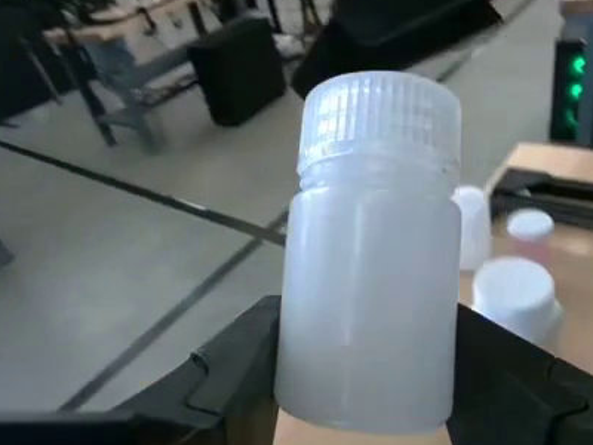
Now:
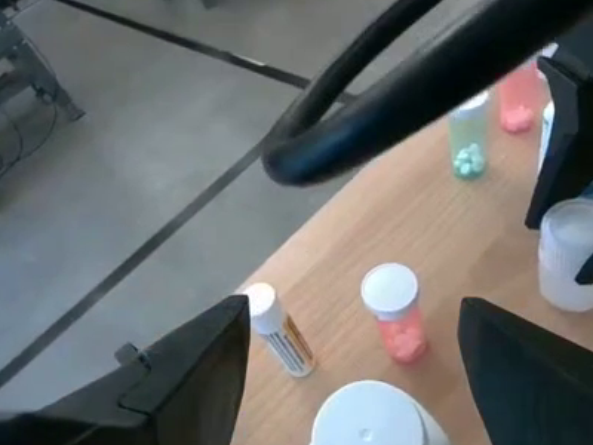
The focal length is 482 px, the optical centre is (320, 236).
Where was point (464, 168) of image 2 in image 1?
hidden
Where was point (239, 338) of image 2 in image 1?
on the gripper
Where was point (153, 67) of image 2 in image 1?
[93, 210]
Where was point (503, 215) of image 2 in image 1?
hidden
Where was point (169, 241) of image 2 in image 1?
[96, 396]
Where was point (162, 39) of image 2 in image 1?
[104, 183]
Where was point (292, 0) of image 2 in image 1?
[233, 149]
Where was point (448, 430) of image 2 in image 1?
out of view
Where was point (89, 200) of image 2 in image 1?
[9, 352]
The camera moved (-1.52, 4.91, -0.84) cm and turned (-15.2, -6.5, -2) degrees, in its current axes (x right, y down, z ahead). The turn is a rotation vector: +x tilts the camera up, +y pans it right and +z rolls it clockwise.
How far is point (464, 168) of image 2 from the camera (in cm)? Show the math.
In image 1: hidden, so can't triangulate
Estimated depth: about 32.9 cm
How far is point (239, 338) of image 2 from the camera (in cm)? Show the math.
In image 1: it moves with the camera, so can't triangulate
Estimated depth: about 9.4 cm
